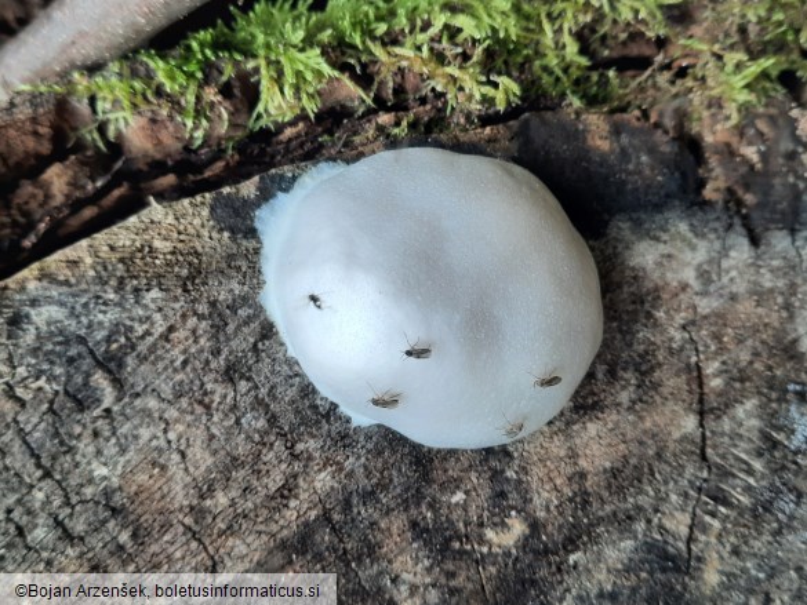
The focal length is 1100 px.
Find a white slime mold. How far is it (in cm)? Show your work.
Pixel: (433, 295)
Opposite edges: (260, 218), (591, 361)
Apparent span = √((591 - 260)² + (361 - 218)²) = 361 px
True span ≈ 4.4 cm
Depth = focal length × true span / apparent span = 1100 × 4.4 / 361 = 13.4 cm
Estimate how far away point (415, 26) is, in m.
0.147
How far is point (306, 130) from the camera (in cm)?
14.6
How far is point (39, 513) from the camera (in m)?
0.122
